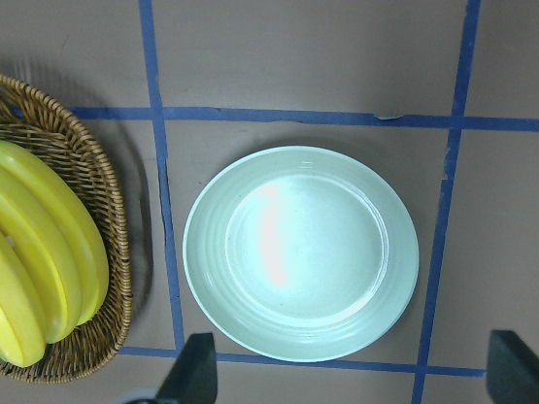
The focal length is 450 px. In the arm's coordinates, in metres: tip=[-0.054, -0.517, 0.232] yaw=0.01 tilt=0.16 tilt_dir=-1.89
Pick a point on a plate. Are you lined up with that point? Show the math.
Plate: pixel (301, 247)
Going straight down, the gripper lands at: (352, 185)
Gap right in the image ≈ -0.044 m
Gap up in the image ≈ -0.058 m
Image right, in the arm's axes = (cos(yaw), sin(yaw)) = (cos(0.01), sin(0.01)) = (1.000, 0.010)
Image up, in the arm's axes = (-sin(yaw), cos(yaw)) = (-0.010, 1.000)
Move = gap right * image right + gap up * image up = -0.044 * (1.000, 0.010) + (-0.058) * (-0.010, 1.000) = (-0.043, -0.058) m
New position = tip + move = (-0.054, -0.517) + (-0.043, -0.058) = (-0.097, -0.575) m
Length of the move = sqrt((-0.043)^2 + (-0.058)^2) = 0.072 m
Lined up (within 0.02 m)? 0.072 >= 0.02, so no
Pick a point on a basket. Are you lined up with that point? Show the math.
Basket: pixel (35, 121)
Going straight down, the gripper lands at: (352, 185)
Gap right in the image ≈ -0.254 m
Gap up in the image ≈ 0.053 m
Image right, in the arm's axes = (cos(yaw), sin(yaw)) = (cos(0.01), sin(0.01)) = (1.000, 0.010)
Image up, in the arm's axes = (-sin(yaw), cos(yaw)) = (-0.010, 1.000)
Move = gap right * image right + gap up * image up = -0.254 * (1.000, 0.010) + 0.053 * (-0.010, 1.000) = (-0.255, 0.050) m
New position = tip + move = (-0.054, -0.517) + (-0.255, 0.050) = (-0.309, -0.467) m
Length of the move = sqrt((-0.255)^2 + 0.050^2) = 0.260 m
Lined up (within 0.02 m)? 0.260 >= 0.02, so no
